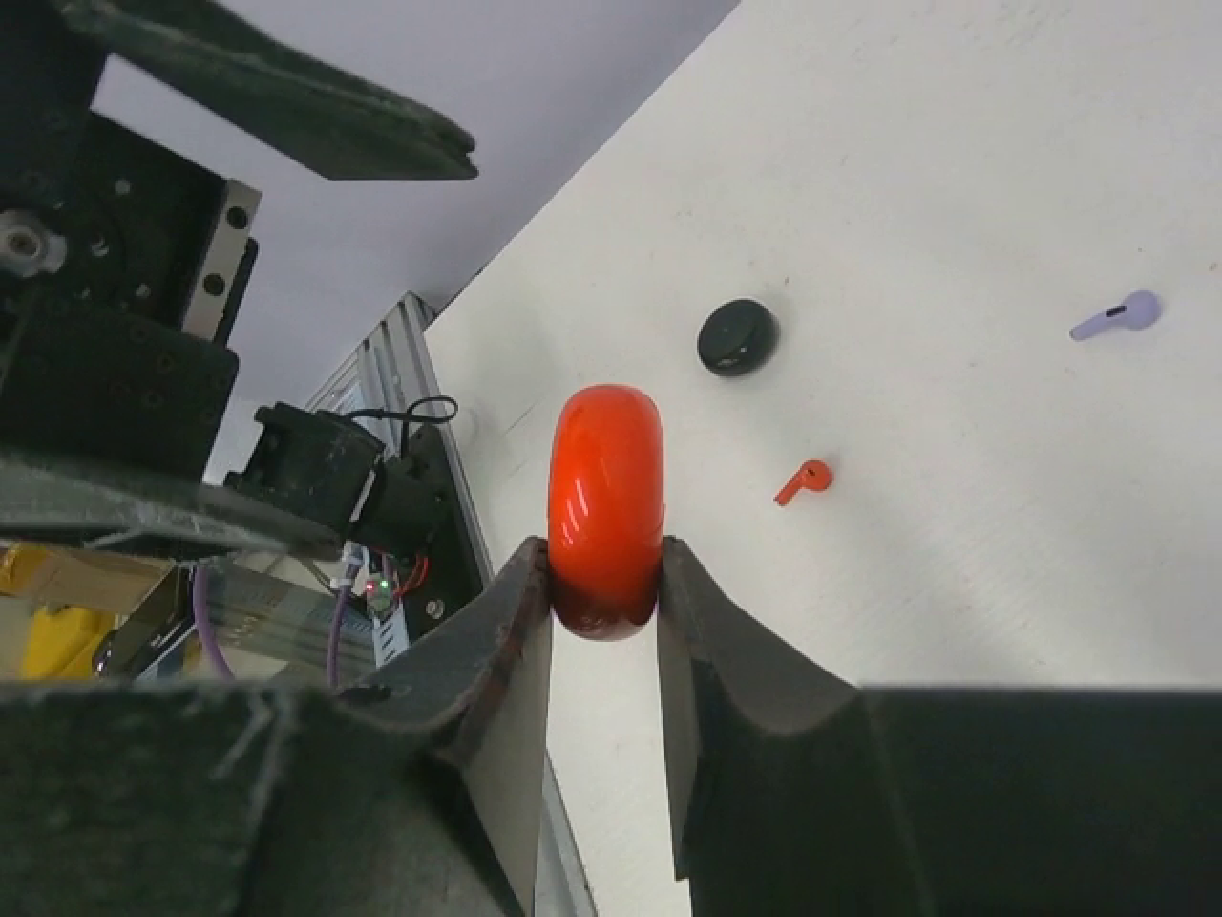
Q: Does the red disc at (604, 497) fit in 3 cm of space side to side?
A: Yes.
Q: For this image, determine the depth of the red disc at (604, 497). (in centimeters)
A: It's roughly 12.3 cm from the lens.
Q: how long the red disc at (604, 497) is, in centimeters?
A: Somewhere around 4.5 cm.
